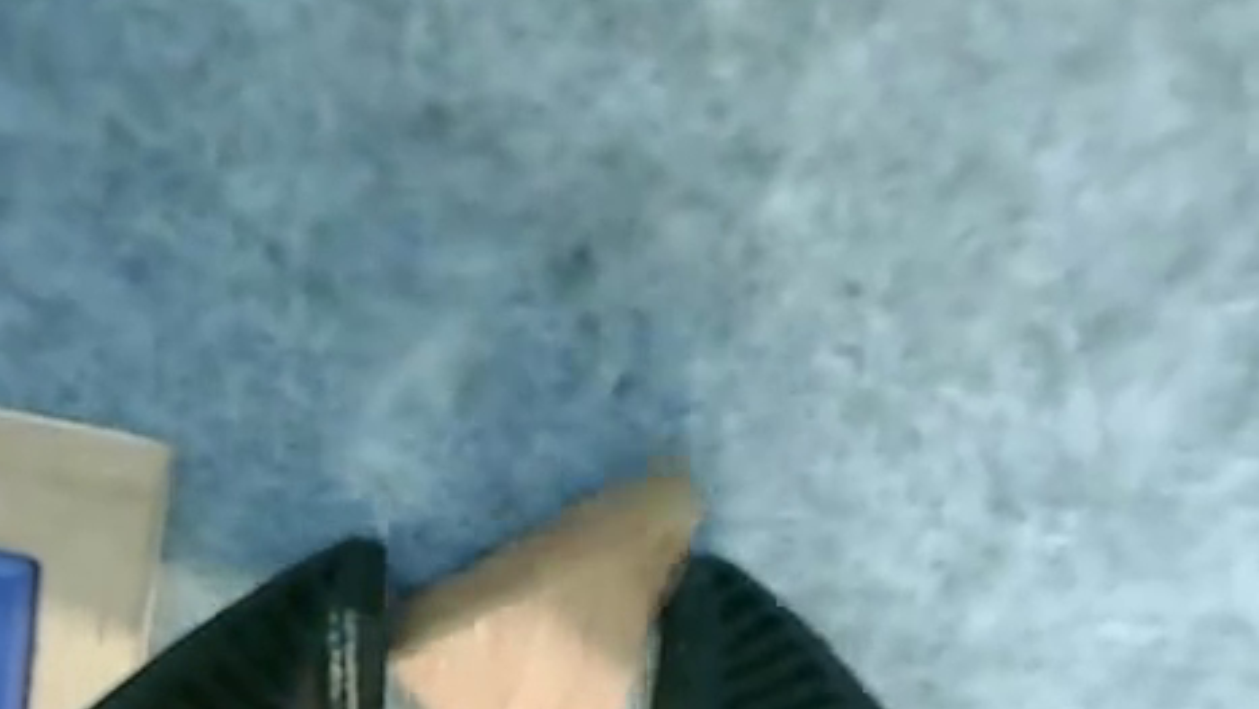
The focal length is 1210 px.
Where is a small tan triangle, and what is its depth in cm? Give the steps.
Pixel: (518, 651)
Edge pixels: (416, 598), (636, 673)
Size in pixels = sqrt((636 - 416)**2 + (673 - 598)**2) = 232 px
True size ~ 2.2 cm
Depth = focal length * true size / size in pixels = 1210 * 2.2 / 232 = 11.5 cm
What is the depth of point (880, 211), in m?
0.103
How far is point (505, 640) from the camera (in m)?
0.113
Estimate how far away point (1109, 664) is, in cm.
12.2
